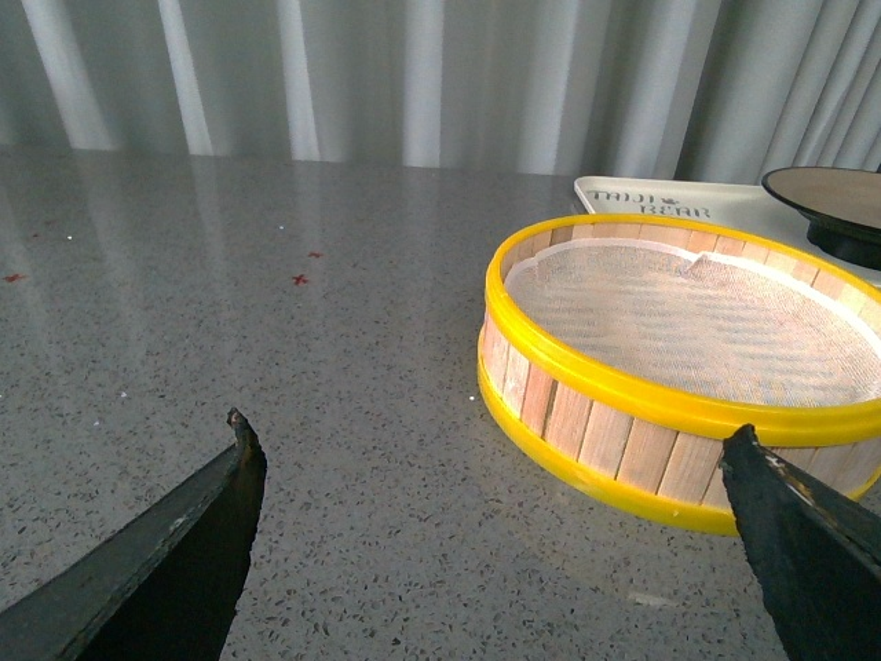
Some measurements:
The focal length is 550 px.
Q1. Is the basket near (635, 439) left or right of the robot hand?
(a) left
(b) right
A1. b

Q2. How far does the hand need to go straight ahead to be even with the basket?
(a) 563 mm
(b) 177 mm
(c) 316 mm
(d) 100 mm
A2. d

